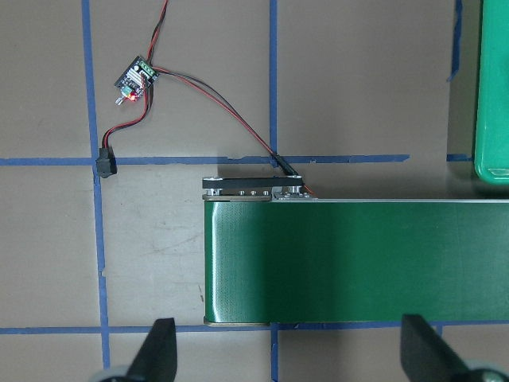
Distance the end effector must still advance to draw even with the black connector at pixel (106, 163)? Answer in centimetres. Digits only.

32.5

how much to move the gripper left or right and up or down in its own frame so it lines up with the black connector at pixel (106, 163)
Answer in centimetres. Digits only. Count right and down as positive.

(-20.9, -5.9)

